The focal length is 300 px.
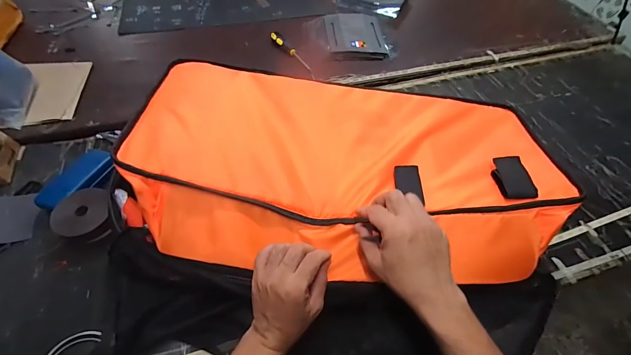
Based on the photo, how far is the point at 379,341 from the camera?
0.466 m

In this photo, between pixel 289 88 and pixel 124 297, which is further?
pixel 289 88

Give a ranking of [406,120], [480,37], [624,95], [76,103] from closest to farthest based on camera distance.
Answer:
[406,120] → [76,103] → [624,95] → [480,37]

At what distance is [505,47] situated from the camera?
0.959 m

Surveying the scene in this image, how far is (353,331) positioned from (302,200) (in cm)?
22.3

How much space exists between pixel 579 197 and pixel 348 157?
32.7cm

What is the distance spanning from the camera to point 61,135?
682 millimetres

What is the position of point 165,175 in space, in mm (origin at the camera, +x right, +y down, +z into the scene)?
(-203, -3, 401)

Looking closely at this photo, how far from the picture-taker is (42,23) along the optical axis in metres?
0.945

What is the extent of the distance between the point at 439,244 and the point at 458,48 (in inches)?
35.04

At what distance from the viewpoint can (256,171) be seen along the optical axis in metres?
0.461

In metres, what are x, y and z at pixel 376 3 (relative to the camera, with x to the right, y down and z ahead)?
(0.220, -0.631, 1.077)

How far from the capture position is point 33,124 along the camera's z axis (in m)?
0.677

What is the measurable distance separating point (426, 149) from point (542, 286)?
0.886 feet

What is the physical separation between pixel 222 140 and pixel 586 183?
782 mm

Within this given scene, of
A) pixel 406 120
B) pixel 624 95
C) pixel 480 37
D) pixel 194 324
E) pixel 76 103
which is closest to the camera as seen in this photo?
pixel 194 324

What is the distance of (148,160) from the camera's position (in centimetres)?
40.2

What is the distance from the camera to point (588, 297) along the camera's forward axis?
1.256 metres

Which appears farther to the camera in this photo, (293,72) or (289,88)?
(293,72)

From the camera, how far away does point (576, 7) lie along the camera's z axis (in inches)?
46.52

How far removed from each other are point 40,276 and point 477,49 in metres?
1.251

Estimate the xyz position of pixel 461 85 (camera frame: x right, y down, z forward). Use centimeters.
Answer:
(42.1, -26.5, 85.8)

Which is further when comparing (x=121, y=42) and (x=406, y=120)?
(x=121, y=42)
